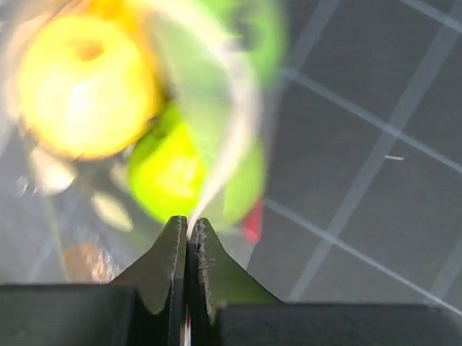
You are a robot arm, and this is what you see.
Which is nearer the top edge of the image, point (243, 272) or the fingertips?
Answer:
The fingertips.
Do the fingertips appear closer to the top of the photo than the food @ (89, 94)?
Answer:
No.
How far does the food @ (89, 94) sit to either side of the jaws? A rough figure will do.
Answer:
6 centimeters left.
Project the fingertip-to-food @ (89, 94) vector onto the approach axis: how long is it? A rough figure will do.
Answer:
Approx. 9 centimeters.
